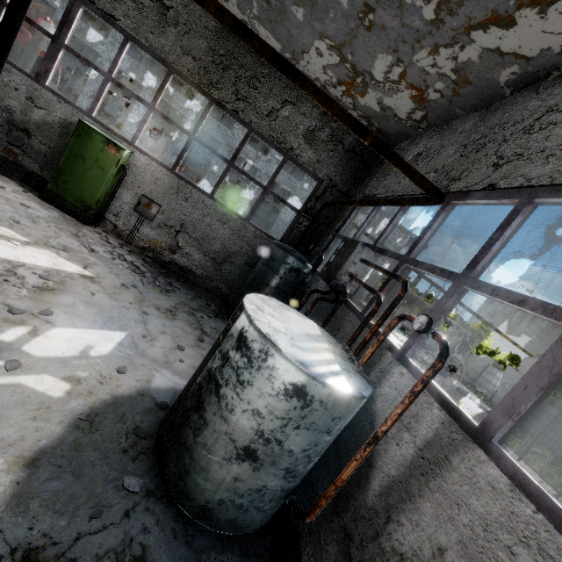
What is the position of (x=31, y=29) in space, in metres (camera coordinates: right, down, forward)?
(-12.90, -12.99, 14.51)

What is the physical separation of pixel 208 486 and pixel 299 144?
8635 mm

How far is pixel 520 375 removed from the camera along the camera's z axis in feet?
117

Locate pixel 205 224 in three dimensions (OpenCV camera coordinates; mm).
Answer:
(-2398, -1809, 8977)

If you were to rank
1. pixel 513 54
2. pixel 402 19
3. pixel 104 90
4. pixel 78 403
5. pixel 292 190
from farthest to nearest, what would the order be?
pixel 292 190
pixel 104 90
pixel 402 19
pixel 513 54
pixel 78 403

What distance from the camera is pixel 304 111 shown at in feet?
27.6

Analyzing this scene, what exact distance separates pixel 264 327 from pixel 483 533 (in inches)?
90.4

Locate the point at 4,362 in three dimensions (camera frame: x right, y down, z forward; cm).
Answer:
(-329, 97, 335)

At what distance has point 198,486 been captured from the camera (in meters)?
3.04

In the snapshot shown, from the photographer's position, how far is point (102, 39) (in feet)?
86.9

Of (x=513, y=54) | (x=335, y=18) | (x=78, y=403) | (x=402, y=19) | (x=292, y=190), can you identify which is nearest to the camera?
(x=78, y=403)

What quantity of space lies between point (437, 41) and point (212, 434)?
6.46m

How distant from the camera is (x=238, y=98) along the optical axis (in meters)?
8.16

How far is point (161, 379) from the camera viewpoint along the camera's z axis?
4.62 metres

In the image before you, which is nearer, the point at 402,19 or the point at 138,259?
the point at 402,19

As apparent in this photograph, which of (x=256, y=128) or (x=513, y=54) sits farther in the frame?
(x=256, y=128)

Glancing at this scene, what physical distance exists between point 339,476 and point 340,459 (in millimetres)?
465

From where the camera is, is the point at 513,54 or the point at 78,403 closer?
the point at 78,403

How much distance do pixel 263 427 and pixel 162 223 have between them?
770 cm

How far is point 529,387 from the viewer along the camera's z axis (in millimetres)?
2184

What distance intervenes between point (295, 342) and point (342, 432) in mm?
1440

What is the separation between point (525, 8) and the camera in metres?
3.36

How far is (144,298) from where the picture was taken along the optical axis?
6566 millimetres
